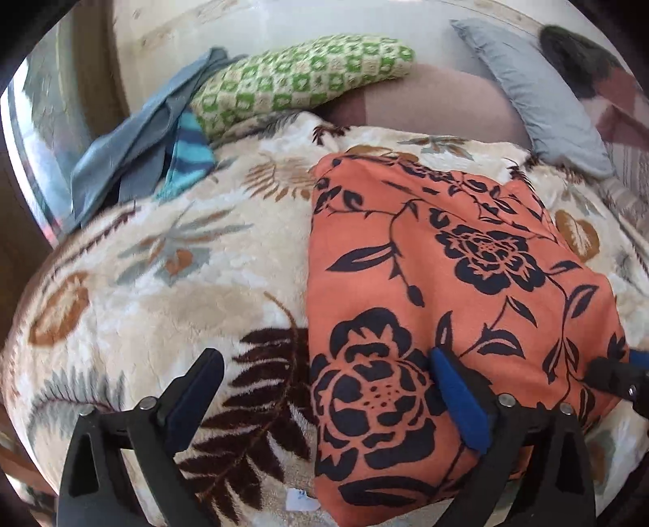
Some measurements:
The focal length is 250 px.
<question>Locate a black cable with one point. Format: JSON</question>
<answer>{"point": null}</answer>
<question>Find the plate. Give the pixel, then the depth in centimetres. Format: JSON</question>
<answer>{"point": null, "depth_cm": null}</answer>
<question>Check whether the camera can see a green checked pillow. Format: JSON</question>
<answer>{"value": true}</answer>
<question>Point to a leaf-patterned blanket. Format: JSON</question>
<answer>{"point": [162, 284]}</answer>
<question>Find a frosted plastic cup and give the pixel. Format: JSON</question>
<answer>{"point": null}</answer>
